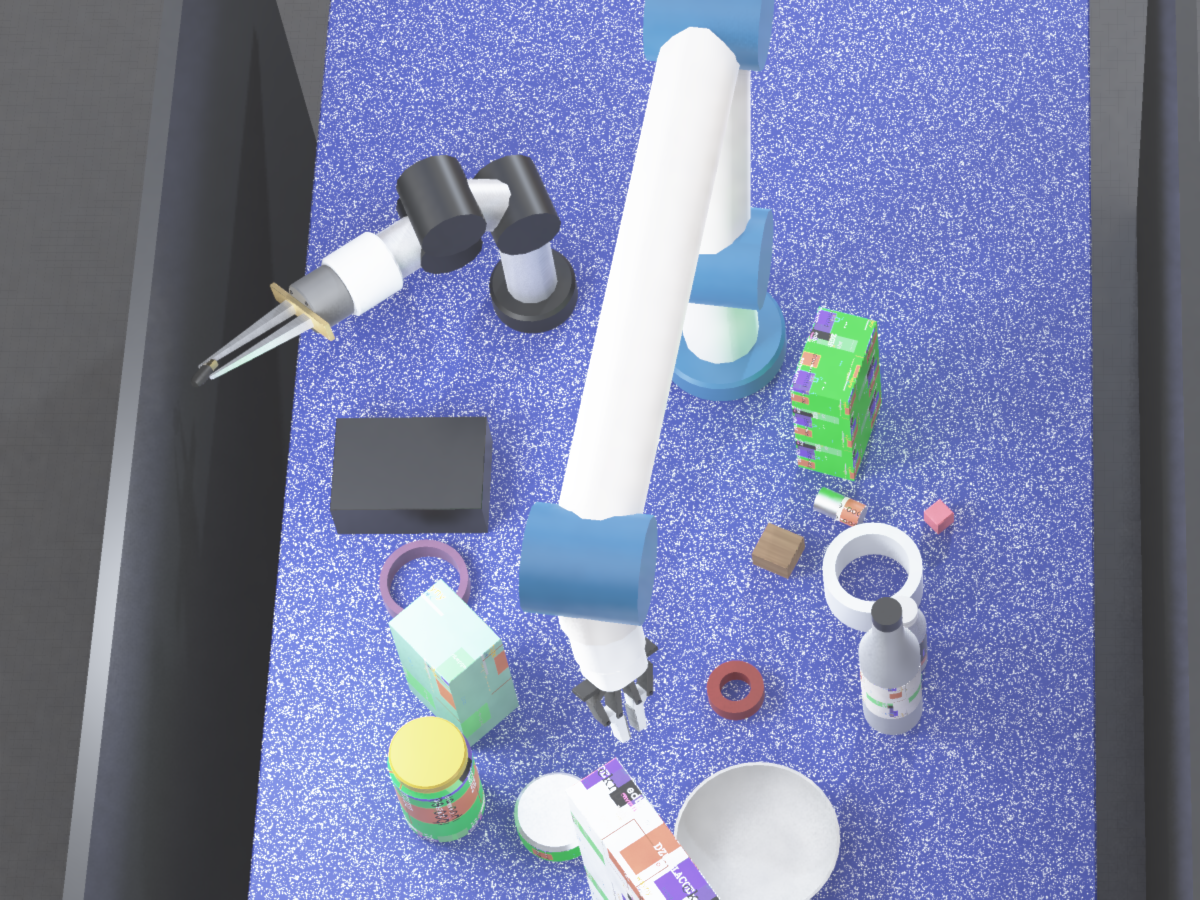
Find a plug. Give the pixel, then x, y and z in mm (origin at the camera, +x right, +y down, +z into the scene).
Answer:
[203, 373], at (-411, -79, 4263)

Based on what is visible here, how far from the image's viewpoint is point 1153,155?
4.552 m

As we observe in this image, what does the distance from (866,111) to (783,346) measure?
318 millimetres

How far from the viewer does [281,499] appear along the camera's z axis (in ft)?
16.041

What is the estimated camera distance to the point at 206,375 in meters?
4.265

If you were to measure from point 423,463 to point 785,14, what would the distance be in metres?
0.688

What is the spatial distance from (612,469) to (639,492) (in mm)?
35

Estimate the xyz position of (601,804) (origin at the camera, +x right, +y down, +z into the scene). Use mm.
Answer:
(1, 328, 3804)

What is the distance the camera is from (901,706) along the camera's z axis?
406.9cm

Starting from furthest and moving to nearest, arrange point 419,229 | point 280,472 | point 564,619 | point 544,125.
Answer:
point 280,472, point 544,125, point 419,229, point 564,619

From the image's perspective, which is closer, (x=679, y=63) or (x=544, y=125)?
(x=679, y=63)

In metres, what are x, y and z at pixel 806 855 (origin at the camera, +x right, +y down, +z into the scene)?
(0.204, 0.402, 4.071)

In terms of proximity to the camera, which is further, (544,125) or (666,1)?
(544,125)

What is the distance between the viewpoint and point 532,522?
379.2 cm

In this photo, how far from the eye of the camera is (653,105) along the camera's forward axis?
3921 mm

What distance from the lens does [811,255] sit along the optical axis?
14.400ft

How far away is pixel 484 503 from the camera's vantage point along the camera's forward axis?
4.244 meters

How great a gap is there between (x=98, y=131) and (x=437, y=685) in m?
1.553
